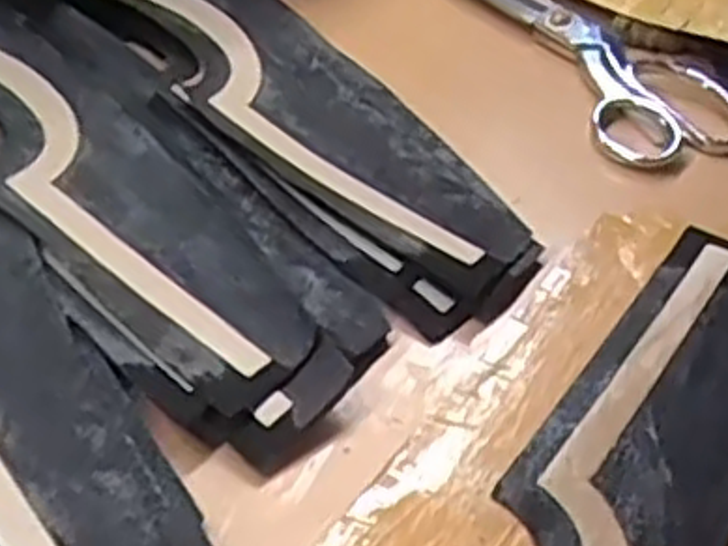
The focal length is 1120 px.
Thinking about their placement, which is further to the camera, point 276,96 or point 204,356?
point 276,96

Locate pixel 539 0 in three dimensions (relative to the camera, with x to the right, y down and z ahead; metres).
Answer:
(0.098, -0.152, 0.610)

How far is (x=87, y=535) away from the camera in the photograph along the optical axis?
0.375m

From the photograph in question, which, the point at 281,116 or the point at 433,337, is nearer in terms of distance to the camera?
the point at 433,337

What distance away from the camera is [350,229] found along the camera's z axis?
0.479 m

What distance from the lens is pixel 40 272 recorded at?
45.4 cm

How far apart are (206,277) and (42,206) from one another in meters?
0.079

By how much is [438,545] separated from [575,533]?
47 millimetres

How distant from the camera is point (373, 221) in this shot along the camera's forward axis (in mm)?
480

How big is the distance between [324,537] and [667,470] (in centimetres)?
12.5

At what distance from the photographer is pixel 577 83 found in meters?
0.572

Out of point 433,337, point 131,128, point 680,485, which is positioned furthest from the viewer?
point 131,128

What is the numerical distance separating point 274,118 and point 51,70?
114 millimetres

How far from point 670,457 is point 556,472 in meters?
0.044

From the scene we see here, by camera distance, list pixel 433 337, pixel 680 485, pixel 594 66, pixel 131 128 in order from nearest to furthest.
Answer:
pixel 680 485, pixel 433 337, pixel 131 128, pixel 594 66

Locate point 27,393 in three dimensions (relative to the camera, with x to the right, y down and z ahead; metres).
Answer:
(-0.119, 0.043, 0.417)

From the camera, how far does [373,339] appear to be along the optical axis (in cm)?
44.2

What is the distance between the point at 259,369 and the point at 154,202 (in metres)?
0.106

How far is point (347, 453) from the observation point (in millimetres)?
414

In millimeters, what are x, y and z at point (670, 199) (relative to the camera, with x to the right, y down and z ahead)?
(144, -34, 511)

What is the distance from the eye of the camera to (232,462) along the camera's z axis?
0.405 m

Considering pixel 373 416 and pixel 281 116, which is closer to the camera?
pixel 373 416

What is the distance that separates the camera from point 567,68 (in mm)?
579
